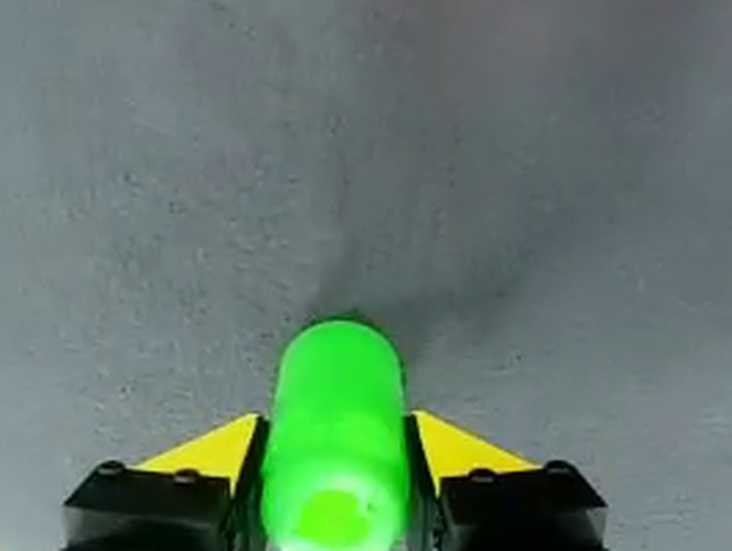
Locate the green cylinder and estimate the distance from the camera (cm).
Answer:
[335, 418], 9.2 cm

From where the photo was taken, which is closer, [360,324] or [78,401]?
[360,324]

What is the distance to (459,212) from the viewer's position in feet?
0.410

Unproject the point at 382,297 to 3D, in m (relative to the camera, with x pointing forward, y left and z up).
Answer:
(0.131, -0.004, -0.005)

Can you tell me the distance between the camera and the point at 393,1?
0.116 meters

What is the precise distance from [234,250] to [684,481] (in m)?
0.131

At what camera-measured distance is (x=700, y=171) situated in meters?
0.115

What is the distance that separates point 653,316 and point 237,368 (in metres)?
0.101

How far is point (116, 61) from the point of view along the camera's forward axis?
0.128 m

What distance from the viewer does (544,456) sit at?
0.134 metres

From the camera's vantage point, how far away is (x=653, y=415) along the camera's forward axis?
0.421 feet

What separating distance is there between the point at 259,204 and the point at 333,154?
21mm

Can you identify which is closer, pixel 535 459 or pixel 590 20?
pixel 590 20

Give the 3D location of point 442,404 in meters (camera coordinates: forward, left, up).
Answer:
(0.135, -0.018, -0.031)

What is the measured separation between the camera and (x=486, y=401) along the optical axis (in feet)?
0.437

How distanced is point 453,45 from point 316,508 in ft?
0.312

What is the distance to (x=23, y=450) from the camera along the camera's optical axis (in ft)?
0.527
